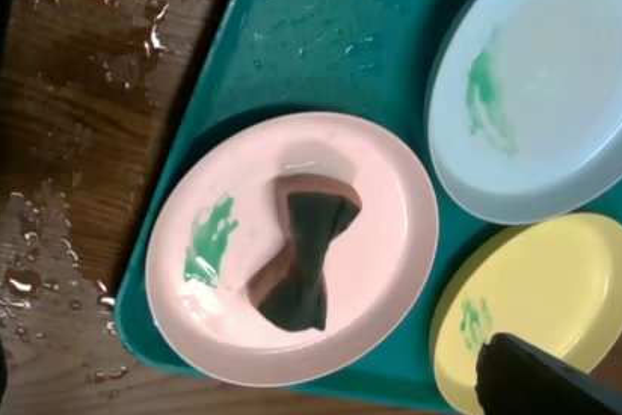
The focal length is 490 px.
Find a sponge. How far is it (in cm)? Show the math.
Location: (317, 201)
Edge pixels: (278, 326), (323, 177)
Span in pixels = √((323 − 278)² + (326 − 177)²) = 156 px
True span ≈ 9.3 cm
Depth = focal length × true span ÷ span in pixels = 490 × 9.3 ÷ 156 = 29.2 cm
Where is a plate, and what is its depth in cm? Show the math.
Location: (216, 227)
Edge pixels: (184, 356), (400, 140)
Span in pixels = √((400 − 184)² + (356 − 140)²) = 305 px
True span ≈ 18.5 cm
Depth = focal length × true span ÷ span in pixels = 490 × 18.5 ÷ 305 = 29.7 cm
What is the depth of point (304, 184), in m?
0.29
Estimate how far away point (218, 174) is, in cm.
28.0
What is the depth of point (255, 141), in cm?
27.4
